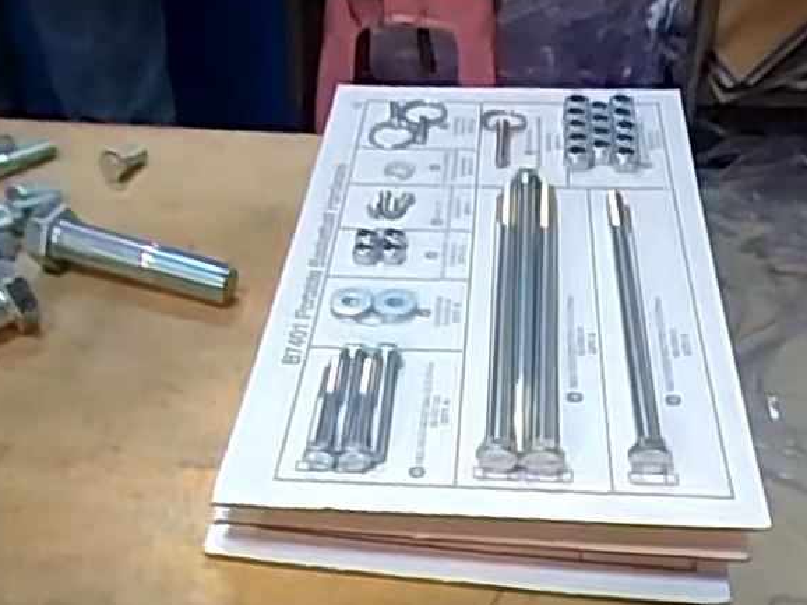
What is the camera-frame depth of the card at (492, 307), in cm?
55.2
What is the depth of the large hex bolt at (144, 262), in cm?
59.3
